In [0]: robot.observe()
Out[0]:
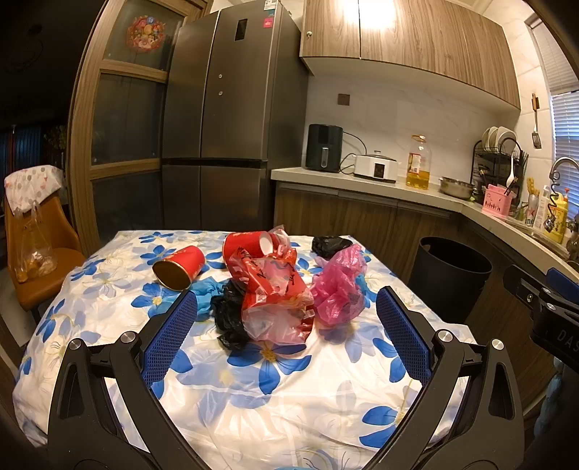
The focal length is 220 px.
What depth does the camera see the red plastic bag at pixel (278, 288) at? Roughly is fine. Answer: 24 centimeters
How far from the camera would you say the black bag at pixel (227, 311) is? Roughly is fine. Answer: 26 centimeters
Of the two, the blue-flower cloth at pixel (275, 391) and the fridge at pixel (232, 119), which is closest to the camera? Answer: the blue-flower cloth
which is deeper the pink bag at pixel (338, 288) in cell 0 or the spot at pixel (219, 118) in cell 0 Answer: the spot at pixel (219, 118) in cell 0
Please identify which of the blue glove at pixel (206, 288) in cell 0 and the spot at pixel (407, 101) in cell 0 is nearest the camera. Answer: the blue glove at pixel (206, 288) in cell 0
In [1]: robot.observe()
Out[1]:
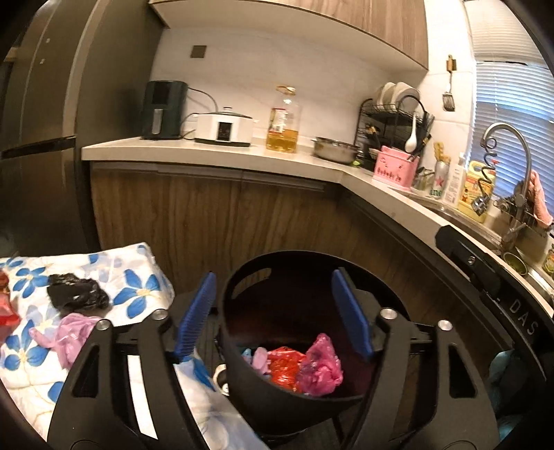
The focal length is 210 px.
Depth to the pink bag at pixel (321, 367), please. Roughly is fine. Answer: 27 centimeters
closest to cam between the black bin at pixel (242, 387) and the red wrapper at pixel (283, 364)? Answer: the black bin
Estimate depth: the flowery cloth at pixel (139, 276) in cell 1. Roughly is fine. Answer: 29 centimeters
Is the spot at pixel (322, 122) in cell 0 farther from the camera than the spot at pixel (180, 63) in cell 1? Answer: yep
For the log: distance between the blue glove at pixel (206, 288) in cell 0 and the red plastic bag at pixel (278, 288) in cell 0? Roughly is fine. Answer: 13 centimeters
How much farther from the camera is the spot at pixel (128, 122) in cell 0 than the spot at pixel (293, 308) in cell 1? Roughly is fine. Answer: 59 centimeters
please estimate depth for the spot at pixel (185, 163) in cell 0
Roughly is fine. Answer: 111 centimeters
